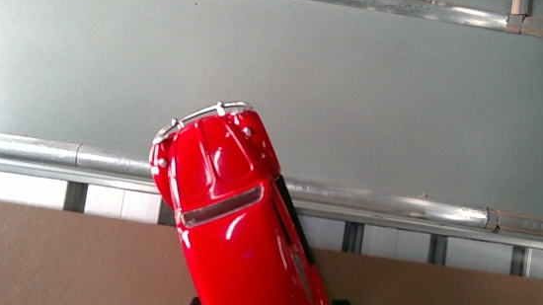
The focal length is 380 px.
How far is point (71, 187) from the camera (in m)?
0.162
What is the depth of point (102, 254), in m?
0.158
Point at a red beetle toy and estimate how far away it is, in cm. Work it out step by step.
Position in the image: (215, 169)
Edge pixels: (188, 267), (300, 226)
Apparent size = √((300 − 188)² + (267 − 226)²) = 119 px
Actual size ≈ 4.0 cm
Distance = focal length × actual size / apparent size = 380 × 4.0 / 119 = 12.8 cm
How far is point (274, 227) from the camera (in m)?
0.129
